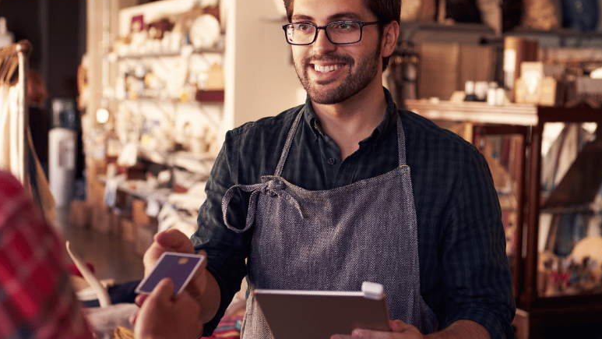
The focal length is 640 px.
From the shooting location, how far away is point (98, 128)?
8061 mm

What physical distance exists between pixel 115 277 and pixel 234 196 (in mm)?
4475

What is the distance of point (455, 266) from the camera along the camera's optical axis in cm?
158

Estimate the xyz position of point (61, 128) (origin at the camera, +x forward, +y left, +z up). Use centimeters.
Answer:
(936, 351, 59)

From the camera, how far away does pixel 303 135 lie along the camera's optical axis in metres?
1.77

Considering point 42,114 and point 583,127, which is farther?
point 42,114

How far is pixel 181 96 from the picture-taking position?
6.20 meters

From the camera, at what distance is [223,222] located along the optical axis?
1.72m

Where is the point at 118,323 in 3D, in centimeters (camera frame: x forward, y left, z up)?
(245, 70, -59)

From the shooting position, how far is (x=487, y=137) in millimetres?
3500

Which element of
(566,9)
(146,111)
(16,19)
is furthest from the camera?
(16,19)

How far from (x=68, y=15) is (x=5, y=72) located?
764 centimetres

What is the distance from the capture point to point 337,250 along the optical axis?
5.33 ft

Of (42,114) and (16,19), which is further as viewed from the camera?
(16,19)

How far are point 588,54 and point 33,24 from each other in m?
7.99

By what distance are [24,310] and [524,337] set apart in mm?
3485

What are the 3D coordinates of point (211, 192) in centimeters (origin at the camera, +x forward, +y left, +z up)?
(178, 25, -6)

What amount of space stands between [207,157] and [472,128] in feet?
10.4

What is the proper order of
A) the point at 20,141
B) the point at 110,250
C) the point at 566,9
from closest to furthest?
the point at 20,141 → the point at 566,9 → the point at 110,250

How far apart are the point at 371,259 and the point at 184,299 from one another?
2.17 feet

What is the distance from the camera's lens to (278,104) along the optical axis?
17.3 ft

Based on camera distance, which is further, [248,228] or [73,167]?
[73,167]

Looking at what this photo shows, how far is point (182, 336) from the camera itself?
3.41 feet
